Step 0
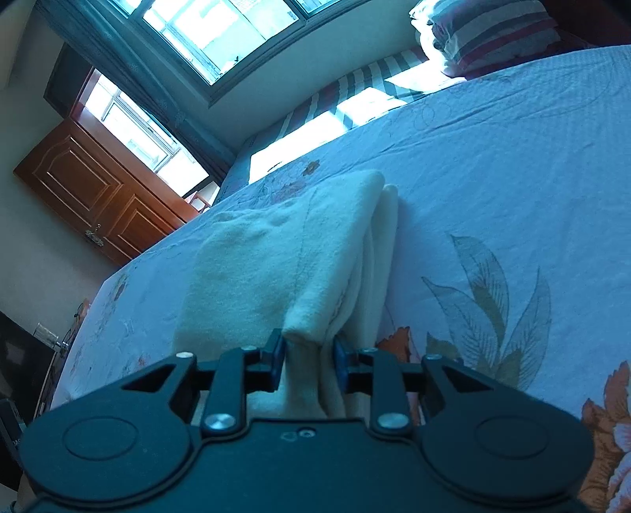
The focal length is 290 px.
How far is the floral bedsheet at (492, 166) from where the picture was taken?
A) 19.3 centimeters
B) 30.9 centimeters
A
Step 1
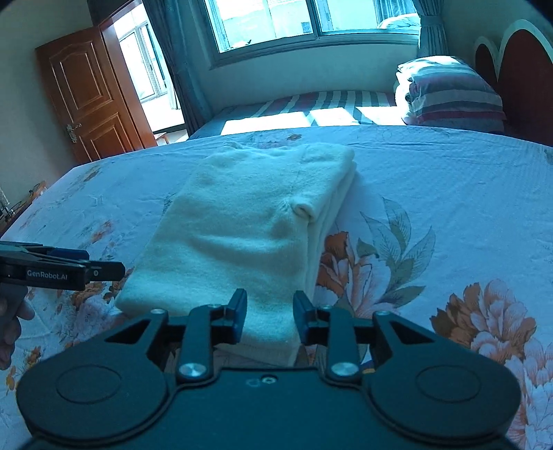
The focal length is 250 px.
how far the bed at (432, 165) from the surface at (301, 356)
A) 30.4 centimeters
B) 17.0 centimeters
A
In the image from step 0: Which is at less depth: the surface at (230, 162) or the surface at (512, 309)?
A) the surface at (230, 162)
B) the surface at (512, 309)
B
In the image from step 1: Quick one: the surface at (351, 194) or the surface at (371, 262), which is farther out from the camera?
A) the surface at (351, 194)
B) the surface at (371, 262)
A
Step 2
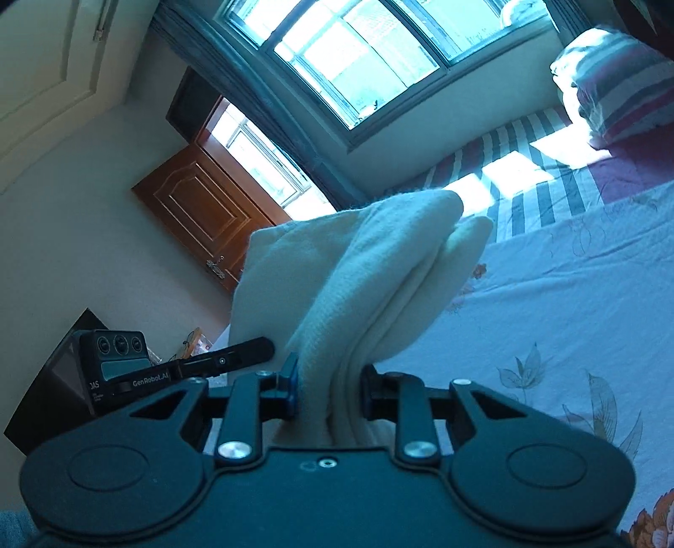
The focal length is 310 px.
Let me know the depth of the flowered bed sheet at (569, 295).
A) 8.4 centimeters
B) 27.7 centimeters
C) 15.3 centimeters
B
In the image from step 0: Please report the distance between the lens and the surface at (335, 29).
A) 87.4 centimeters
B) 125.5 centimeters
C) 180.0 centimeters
B
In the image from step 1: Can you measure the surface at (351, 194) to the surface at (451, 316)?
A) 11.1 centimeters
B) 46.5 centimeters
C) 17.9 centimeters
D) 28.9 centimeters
C
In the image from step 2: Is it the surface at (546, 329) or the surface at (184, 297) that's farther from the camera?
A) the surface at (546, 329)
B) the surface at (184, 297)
B
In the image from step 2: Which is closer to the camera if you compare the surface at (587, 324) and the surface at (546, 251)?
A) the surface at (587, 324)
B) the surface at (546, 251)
A
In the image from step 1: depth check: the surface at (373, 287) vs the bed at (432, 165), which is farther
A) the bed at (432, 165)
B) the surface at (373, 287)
A
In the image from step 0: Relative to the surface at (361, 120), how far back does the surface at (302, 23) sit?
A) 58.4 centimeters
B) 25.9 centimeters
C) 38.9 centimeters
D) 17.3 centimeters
B
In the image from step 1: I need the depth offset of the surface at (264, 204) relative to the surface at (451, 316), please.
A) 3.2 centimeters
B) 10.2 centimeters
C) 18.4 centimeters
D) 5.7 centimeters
B
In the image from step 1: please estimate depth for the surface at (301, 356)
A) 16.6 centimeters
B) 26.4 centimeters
A
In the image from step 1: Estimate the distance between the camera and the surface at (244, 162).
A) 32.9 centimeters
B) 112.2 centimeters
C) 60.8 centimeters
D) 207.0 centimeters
A
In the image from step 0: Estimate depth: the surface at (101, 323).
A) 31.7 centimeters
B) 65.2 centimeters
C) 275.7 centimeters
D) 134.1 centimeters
B
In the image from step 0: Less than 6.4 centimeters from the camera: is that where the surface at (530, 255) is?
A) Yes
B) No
B
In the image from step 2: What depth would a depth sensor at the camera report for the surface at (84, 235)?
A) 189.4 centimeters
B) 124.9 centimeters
A
